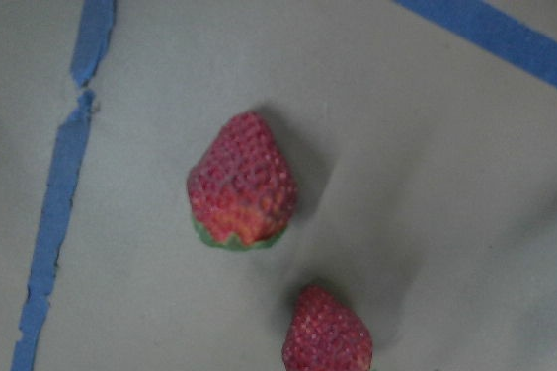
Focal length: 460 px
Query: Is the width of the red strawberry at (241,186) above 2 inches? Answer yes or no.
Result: No.
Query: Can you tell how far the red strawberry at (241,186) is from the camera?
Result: ~4.7 inches.
